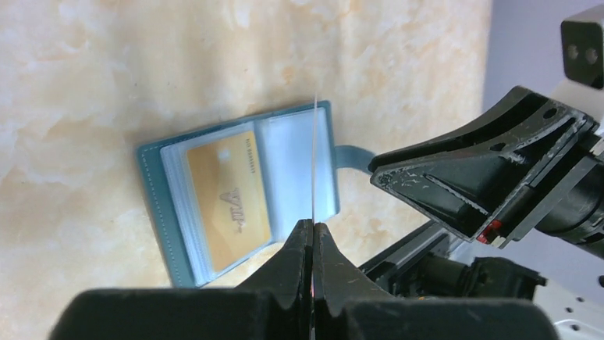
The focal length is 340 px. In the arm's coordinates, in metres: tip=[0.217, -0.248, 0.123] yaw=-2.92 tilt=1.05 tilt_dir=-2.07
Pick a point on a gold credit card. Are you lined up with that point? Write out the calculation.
Gold credit card: at (224, 162)
Going straight down, the gripper lands at: (197, 203)
Error right in the picture ~ 0.020 m
Error up in the picture ~ 0.024 m
Picture right, in the arm's axes = (cos(yaw), sin(yaw)) = (cos(-2.92), sin(-2.92)) = (-0.976, -0.220)
Picture up, in the arm's axes = (-sin(yaw), cos(yaw)) = (0.220, -0.976)
Move = error right * picture right + error up * picture up = 0.020 * (-0.976, -0.220) + 0.024 * (0.220, -0.976) = (-0.014, -0.028) m
Target = tip + move = (0.217, -0.248) + (-0.014, -0.028) = (0.203, -0.276) m
Distance to move = sqrt((-0.014)**2 + (-0.028)**2) = 0.031 m
Lined up (within 0.02 m)? 0.031 >= 0.02, so no
